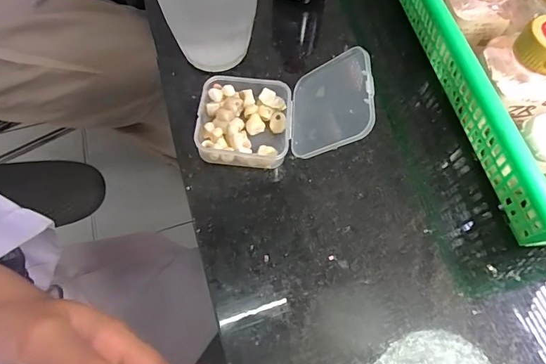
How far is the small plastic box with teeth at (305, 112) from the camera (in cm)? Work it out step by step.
Edge pixels: (193, 133), (374, 95)
True span: about 10.7 cm
Span in pixels = sqrt((374 - 193)^2 + (133 - 95)^2) = 185 px
Focal length: about 400 px
Depth = focal length * true span / span in pixels = 400 * 10.7 / 185 = 23.1 cm
